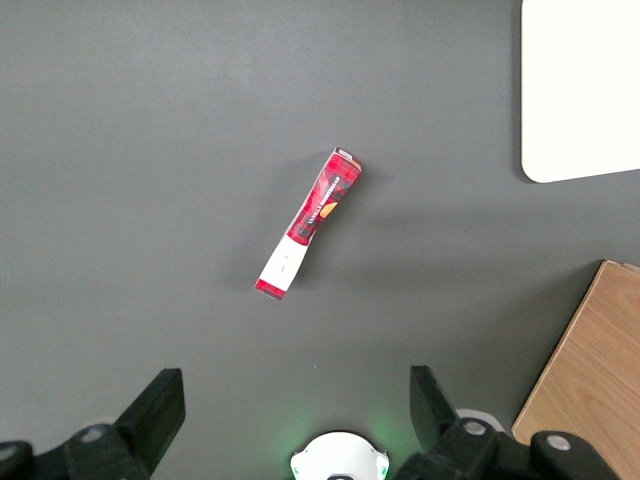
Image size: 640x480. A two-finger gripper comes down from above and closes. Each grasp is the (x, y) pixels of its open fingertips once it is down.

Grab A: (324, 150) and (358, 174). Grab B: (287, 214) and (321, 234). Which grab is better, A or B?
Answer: B

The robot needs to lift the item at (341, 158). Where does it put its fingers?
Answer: [[287, 214], [321, 233]]

